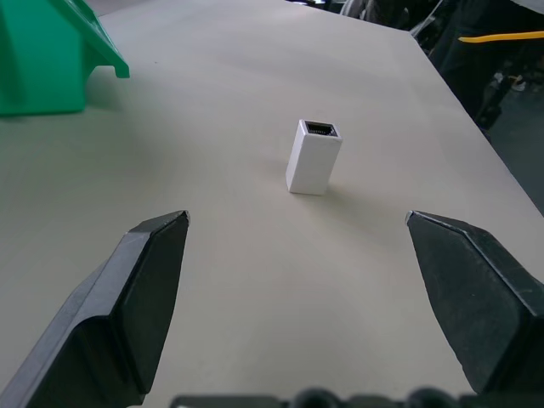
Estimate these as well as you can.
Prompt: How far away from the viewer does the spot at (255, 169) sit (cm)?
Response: 19.7 cm or so.

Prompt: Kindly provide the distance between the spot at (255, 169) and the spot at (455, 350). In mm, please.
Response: Around 142 mm.

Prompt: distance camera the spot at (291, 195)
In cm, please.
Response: 18.6 cm from the camera.

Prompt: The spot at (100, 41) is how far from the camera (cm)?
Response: Roughly 17.0 cm.

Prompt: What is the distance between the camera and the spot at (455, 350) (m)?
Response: I'd estimate 0.077 m.

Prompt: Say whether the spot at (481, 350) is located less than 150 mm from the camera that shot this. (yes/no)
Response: yes

